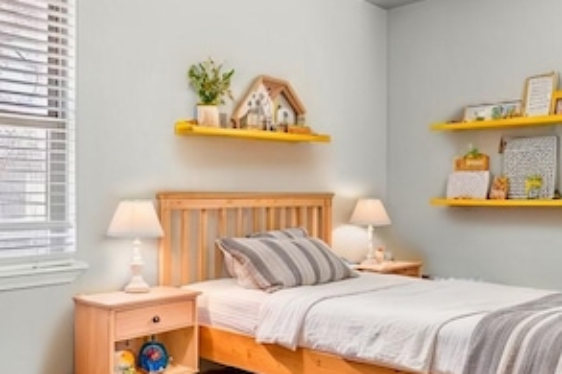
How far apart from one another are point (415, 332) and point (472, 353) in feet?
0.86

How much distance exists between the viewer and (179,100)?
3780 mm

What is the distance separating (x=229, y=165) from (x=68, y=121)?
1071 millimetres

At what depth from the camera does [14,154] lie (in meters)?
3.18

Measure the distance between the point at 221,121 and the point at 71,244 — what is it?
1.16 m

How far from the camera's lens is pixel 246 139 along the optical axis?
4.13 meters

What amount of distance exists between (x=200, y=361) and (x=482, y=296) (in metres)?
1.81

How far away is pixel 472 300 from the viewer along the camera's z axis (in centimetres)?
280

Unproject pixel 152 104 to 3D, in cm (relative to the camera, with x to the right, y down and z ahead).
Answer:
(-71, -46, 366)

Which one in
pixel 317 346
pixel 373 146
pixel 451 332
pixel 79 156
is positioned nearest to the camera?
pixel 451 332

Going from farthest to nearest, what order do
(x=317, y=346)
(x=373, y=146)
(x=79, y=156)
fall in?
(x=373, y=146), (x=79, y=156), (x=317, y=346)

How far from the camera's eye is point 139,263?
3.41 m

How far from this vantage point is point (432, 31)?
16.3 ft

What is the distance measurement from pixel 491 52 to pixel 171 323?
3045mm

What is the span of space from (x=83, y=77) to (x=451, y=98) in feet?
9.01

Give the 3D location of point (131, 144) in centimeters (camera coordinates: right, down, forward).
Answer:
(-81, -22, 356)

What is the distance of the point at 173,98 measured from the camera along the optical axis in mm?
3755

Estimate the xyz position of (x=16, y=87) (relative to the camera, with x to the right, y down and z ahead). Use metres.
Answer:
(-1.26, -0.47, 3.20)

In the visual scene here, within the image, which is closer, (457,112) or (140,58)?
(140,58)

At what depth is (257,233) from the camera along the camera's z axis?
13.3 ft

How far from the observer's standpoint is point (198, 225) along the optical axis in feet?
12.7

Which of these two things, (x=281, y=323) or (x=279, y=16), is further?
(x=279, y=16)

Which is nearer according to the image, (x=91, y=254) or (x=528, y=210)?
(x=91, y=254)
